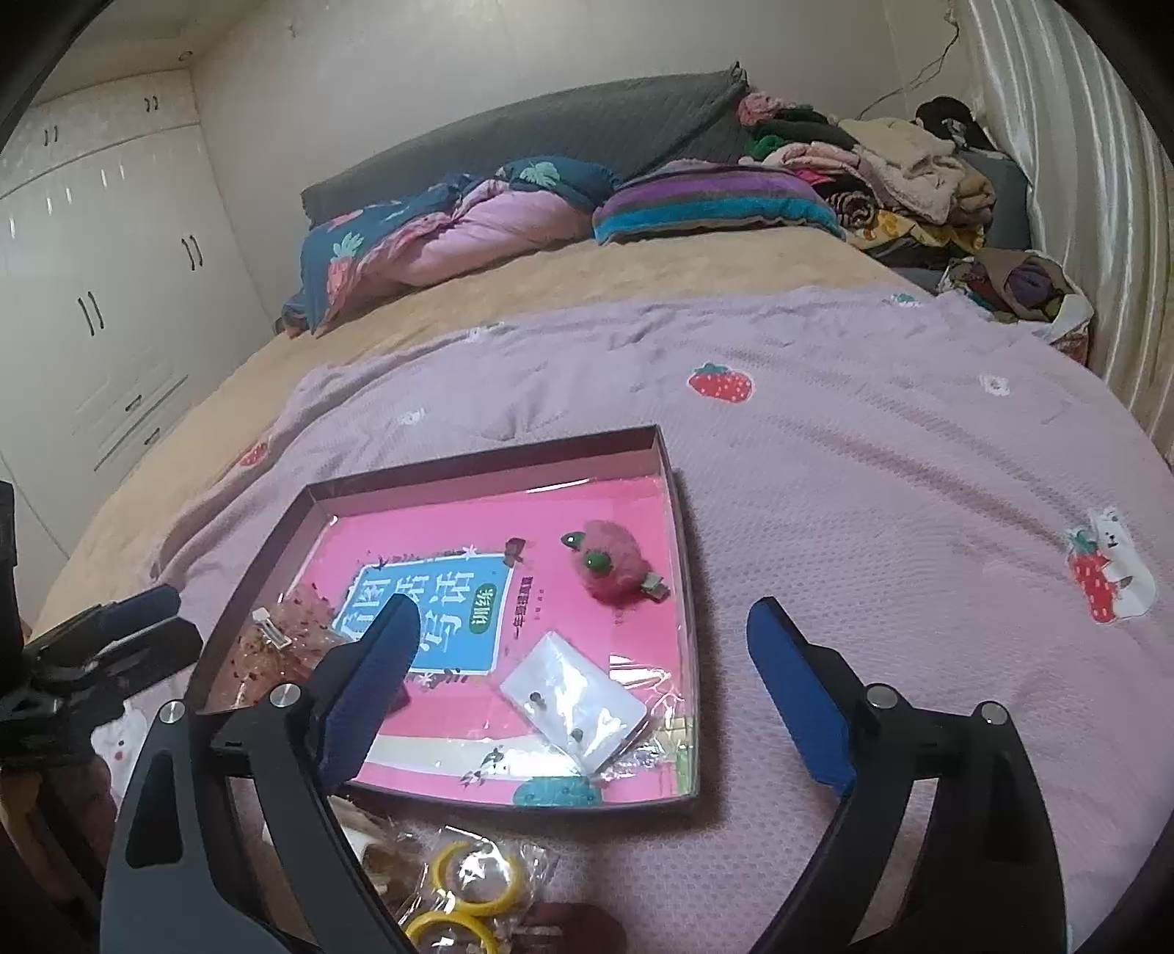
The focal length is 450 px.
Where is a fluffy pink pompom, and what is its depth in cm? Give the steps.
Pixel: (613, 571)
Endpoints: (587, 521), (630, 599)
Apparent size = √((630 - 587)² + (599 - 521)²) = 89 px
Physical size ≈ 4.7 cm
Depth = focal length · physical size / apparent size = 450 · 4.7 / 89 = 23.8 cm
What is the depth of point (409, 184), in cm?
162.5
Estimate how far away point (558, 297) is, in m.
0.719
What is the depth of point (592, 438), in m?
0.303
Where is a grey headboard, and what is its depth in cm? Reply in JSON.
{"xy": [629, 127], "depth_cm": 143.9}
